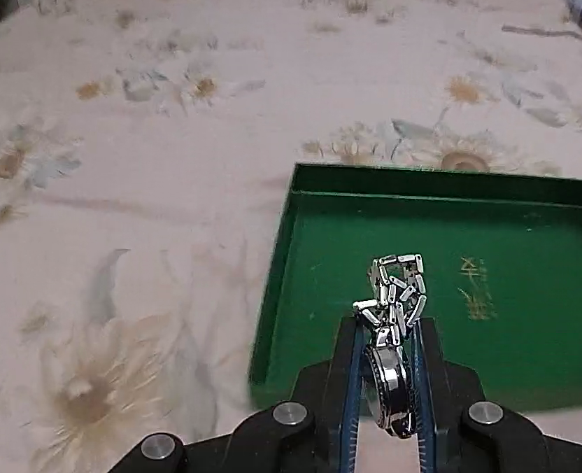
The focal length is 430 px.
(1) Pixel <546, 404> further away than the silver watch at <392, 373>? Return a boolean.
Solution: True
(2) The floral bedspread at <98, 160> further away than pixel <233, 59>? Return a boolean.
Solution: False
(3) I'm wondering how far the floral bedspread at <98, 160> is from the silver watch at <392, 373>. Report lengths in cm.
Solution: 45.0 centimeters.
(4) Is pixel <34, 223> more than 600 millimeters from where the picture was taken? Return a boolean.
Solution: False
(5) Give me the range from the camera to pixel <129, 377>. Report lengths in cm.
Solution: 27.0 centimeters.
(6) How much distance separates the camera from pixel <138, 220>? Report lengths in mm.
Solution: 380 millimeters.
